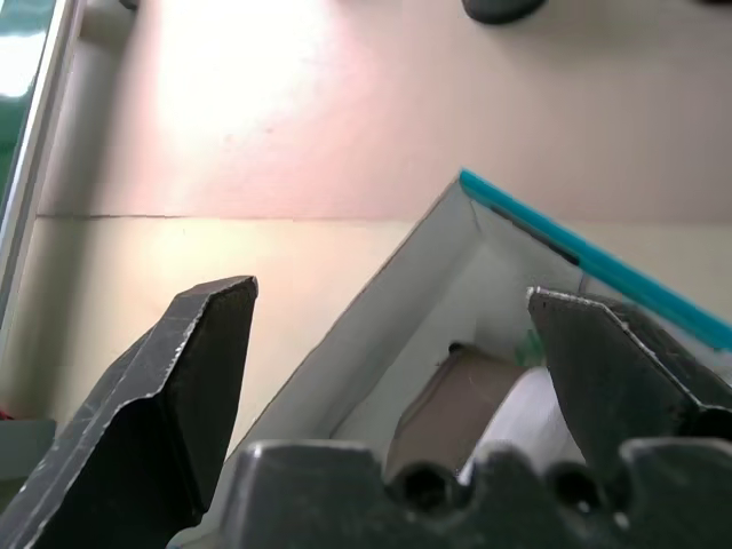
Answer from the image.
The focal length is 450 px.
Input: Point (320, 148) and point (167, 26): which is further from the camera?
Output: Point (167, 26)
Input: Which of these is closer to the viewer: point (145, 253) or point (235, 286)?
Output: Point (235, 286)
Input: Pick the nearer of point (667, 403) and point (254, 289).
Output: Point (667, 403)
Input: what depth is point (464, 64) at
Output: Roughly 12.8 inches
